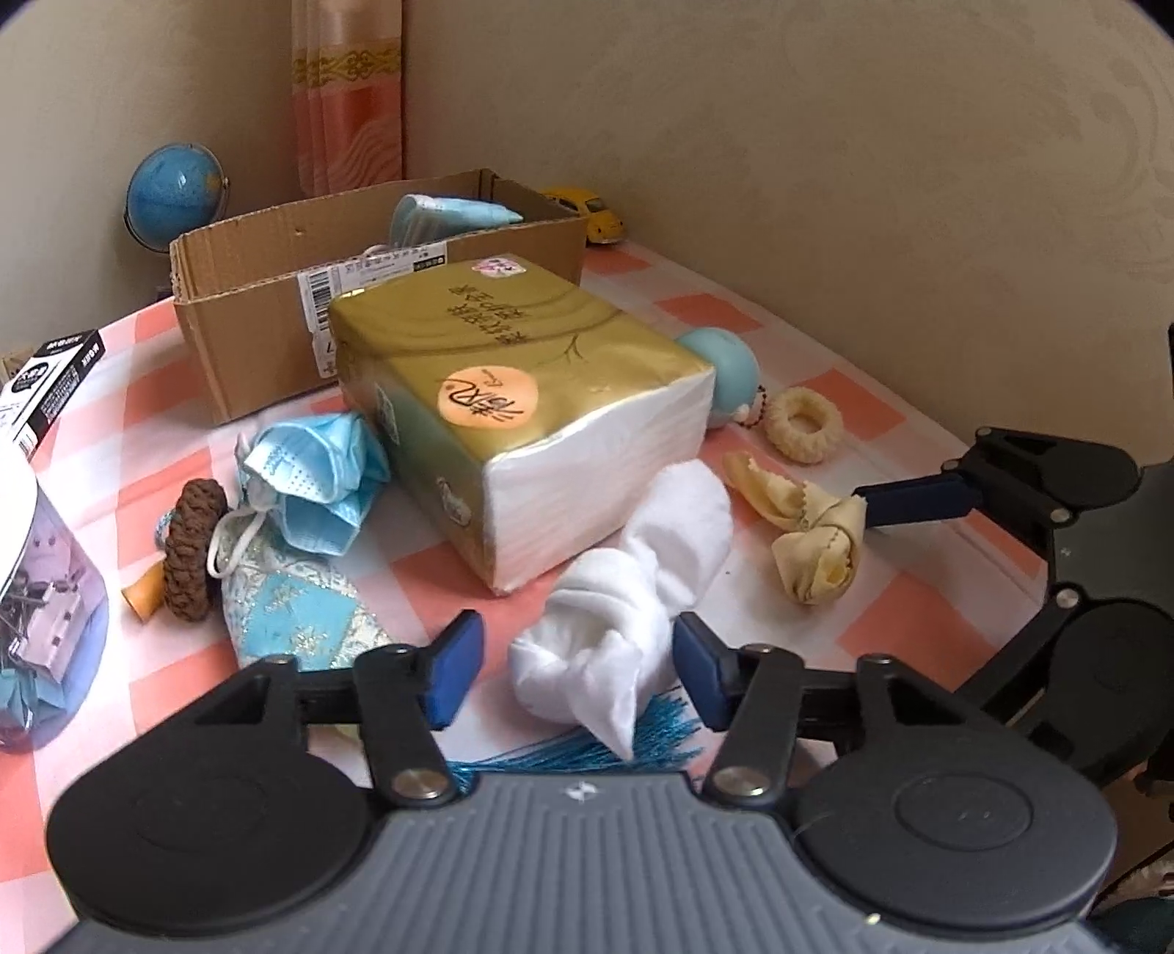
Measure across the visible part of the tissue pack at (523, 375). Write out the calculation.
Actual size ≈ 10.3 cm
Edge pixels: (398, 478), (610, 304)
Size in the image = √((610 − 398)² + (478 − 304)²) = 274 px
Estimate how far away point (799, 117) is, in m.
0.275
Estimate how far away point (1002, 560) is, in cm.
19.8
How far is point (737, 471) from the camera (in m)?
0.216
